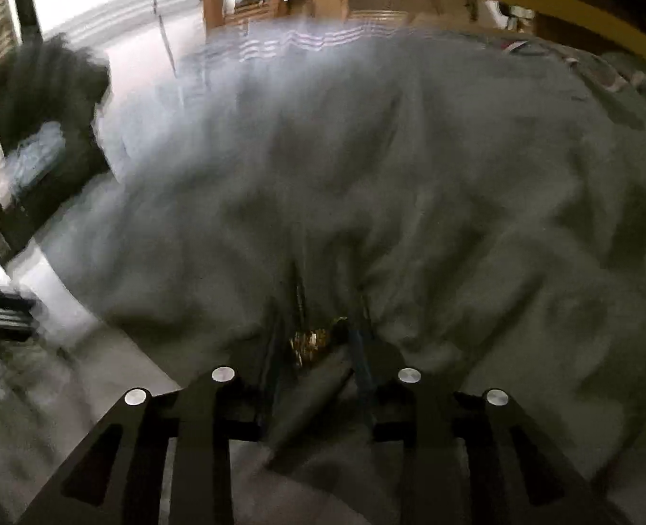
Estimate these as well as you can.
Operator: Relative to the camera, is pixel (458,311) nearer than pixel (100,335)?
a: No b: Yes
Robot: b
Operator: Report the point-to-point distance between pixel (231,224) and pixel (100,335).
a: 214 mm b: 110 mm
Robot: b
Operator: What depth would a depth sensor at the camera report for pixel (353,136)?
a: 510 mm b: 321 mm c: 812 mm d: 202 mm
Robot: d
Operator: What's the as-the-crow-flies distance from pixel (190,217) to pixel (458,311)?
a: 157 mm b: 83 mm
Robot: a
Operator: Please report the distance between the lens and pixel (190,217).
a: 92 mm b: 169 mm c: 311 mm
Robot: b
